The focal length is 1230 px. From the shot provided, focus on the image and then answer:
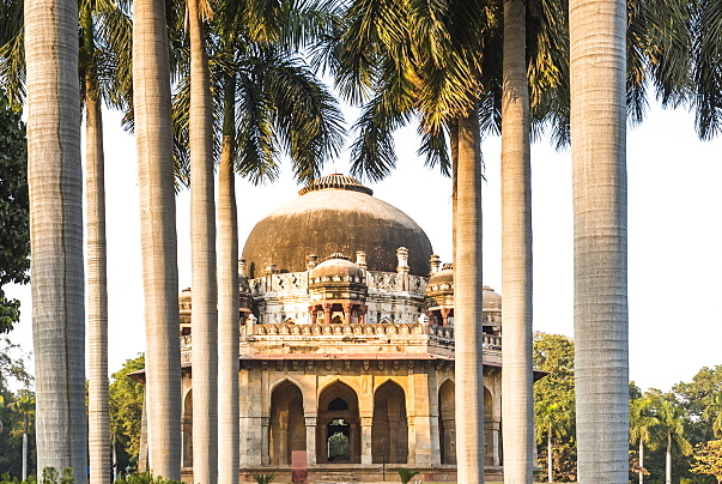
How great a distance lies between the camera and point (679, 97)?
73.2 feet

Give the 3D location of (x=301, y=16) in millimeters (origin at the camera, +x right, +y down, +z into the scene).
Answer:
(-1064, -3995, 22005)

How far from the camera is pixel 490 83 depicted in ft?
64.8

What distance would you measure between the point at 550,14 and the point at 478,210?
138 inches

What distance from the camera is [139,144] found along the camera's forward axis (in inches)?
683

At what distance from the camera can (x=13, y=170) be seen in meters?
29.9

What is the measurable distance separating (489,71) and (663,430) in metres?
56.7

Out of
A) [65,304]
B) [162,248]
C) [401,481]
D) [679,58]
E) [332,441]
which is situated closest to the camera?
[65,304]

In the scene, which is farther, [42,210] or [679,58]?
[679,58]

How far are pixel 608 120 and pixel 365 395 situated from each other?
37479 millimetres

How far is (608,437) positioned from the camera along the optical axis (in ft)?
35.2

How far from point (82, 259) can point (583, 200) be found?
4513mm

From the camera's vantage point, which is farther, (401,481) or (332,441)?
(332,441)

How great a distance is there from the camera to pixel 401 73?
1819 centimetres

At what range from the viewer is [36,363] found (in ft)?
34.7

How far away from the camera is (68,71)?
36.9 feet

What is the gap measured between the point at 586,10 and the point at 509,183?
5809 millimetres

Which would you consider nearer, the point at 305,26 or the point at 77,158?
the point at 77,158

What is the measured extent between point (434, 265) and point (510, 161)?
41774 mm

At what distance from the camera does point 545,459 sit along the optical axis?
75263 mm

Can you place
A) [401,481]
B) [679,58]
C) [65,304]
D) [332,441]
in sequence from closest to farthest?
[65,304] → [679,58] → [401,481] → [332,441]

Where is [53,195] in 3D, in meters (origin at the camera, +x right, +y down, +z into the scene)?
(-2.74, -0.41, 10.95)

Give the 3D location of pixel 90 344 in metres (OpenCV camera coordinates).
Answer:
(-4.16, 1.57, 18.80)
